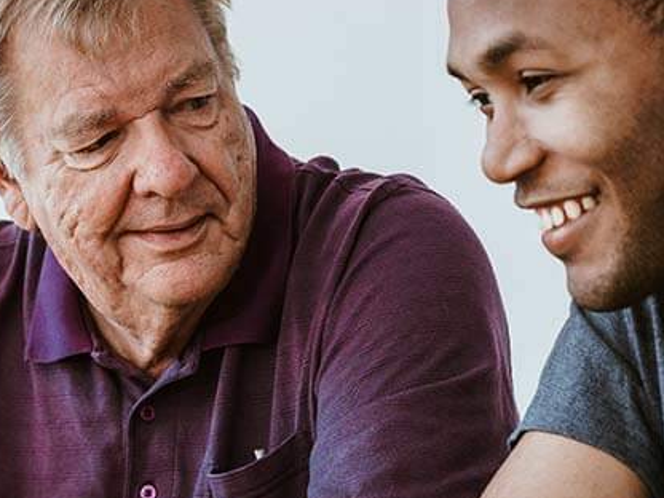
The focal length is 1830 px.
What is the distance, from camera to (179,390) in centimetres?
194

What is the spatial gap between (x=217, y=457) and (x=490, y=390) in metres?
0.29

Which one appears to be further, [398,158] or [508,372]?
[398,158]

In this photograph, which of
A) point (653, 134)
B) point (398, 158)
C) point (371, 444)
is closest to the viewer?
point (653, 134)

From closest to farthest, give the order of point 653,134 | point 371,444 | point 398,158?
point 653,134, point 371,444, point 398,158

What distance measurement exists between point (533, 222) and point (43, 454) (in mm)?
1204

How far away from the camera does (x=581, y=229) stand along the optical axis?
57.8 inches

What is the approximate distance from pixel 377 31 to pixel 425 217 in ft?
4.11

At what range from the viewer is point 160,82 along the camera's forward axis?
1.88m

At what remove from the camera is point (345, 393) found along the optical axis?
177cm

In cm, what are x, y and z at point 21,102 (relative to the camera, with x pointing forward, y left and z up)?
(195, 33, 16)

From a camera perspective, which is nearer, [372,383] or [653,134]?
[653,134]

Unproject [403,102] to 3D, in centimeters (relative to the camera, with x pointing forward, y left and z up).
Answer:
(309, -12, 24)

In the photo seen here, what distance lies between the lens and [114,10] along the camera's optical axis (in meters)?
1.88

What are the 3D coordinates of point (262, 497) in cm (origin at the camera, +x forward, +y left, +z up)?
(185, 7, -25)

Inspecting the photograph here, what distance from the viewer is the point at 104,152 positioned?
6.26 ft

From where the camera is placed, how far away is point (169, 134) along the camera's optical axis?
74.6 inches

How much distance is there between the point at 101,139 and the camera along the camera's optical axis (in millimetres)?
1906

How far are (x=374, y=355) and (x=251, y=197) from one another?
0.85 feet

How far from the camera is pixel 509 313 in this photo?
3.02 m

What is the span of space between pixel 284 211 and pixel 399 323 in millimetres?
245

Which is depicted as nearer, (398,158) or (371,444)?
(371,444)

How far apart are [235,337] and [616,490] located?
51 centimetres
